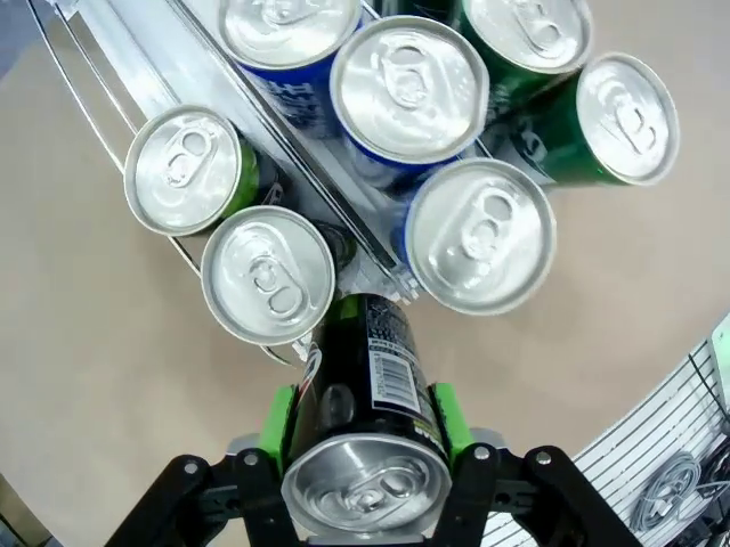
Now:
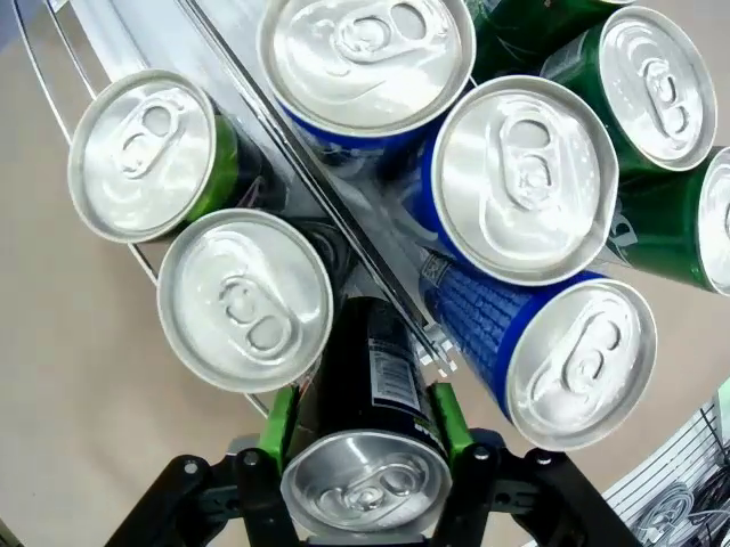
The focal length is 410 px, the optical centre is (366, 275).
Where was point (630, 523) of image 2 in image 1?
[635, 496]
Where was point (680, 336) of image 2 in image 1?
[653, 281]
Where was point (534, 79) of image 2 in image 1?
[407, 17]
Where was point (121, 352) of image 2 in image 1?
[126, 309]
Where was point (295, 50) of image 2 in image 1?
[239, 22]
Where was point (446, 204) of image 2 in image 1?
[344, 111]
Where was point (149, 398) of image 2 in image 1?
[151, 351]
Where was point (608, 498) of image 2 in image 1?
[610, 466]
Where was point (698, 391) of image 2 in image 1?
[681, 339]
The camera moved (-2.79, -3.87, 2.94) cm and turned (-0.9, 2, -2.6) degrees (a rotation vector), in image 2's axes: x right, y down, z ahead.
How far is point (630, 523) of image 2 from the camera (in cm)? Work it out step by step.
In image 1: (635, 496)
Lens distortion: too large to triangulate
Estimated depth ~ 46.7 cm
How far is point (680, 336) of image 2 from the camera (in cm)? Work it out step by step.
In image 1: (653, 281)
Lens distortion: too large to triangulate
Estimated depth ~ 26.2 cm
